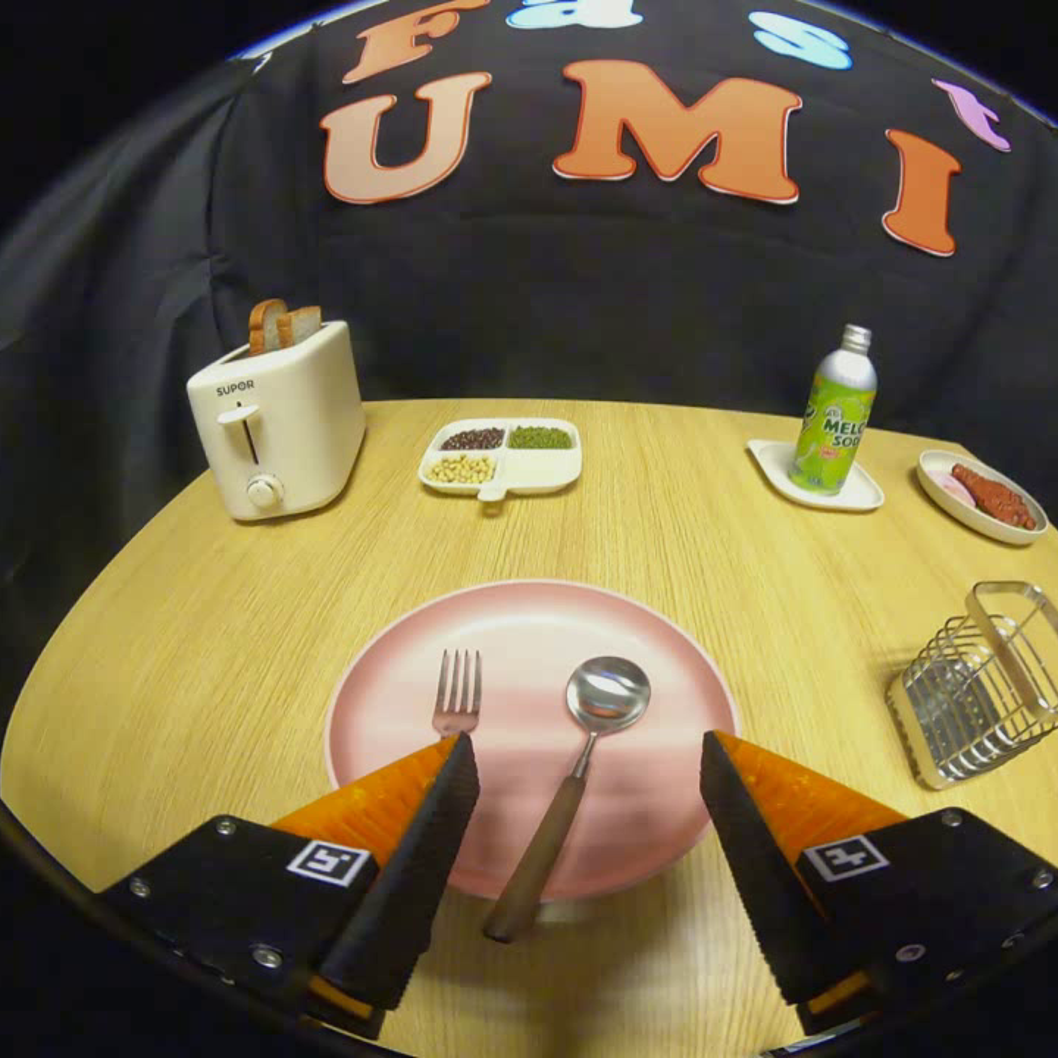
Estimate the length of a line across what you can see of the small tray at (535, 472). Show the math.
Actual size: about 15.6 cm
Opposite edges: (422, 459), (581, 459)
Apparent size = 581 - 422 = 159 px
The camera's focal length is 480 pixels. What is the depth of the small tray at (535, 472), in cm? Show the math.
Distance = focal length * actual size / apparent size = 480 * 15.6 / 159 = 47.1 cm
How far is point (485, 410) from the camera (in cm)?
59.1
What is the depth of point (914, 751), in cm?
20.2
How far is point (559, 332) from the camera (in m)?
0.649
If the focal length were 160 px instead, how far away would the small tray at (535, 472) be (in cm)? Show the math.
Distance = focal length * actual size / apparent size = 160 * 15.6 / 159 = 15.7 cm
